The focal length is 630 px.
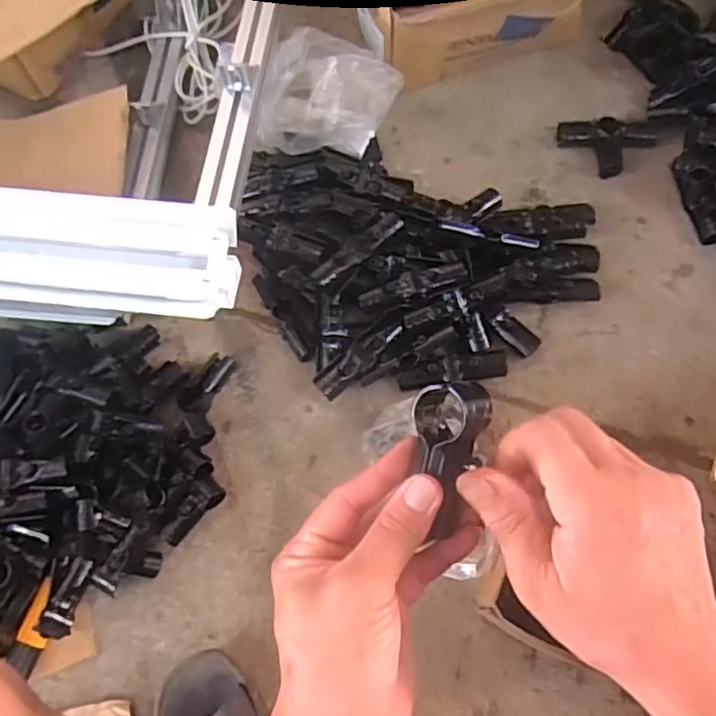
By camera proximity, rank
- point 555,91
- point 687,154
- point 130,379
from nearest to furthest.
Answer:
point 130,379 → point 687,154 → point 555,91

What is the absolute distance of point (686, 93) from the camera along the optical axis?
920 mm

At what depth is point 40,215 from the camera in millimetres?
770

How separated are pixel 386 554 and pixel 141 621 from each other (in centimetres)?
50.3

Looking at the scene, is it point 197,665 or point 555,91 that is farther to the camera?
point 555,91

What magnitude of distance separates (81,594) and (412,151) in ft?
2.385

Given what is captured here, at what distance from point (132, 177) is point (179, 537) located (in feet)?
1.648

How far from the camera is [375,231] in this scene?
2.586 ft

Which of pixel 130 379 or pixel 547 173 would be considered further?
pixel 547 173

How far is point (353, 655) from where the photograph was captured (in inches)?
11.00

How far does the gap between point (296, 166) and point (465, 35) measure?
1.043 ft

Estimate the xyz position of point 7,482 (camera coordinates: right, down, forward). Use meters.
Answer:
(-0.387, 0.137, 0.698)

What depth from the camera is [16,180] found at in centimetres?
94.2

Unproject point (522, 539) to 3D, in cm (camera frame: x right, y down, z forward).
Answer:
(7.7, 8.5, 29.6)

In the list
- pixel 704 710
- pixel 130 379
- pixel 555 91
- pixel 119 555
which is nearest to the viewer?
pixel 704 710

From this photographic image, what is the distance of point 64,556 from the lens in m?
0.697

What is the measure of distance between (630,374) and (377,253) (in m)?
0.344

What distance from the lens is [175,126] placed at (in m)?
0.983

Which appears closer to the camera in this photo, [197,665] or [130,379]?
[197,665]

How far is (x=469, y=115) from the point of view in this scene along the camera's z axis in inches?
37.73

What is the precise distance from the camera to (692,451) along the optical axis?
0.730 metres

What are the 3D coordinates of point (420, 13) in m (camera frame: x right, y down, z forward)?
(0.087, -0.479, 0.880)

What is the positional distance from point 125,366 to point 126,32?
2.108 feet
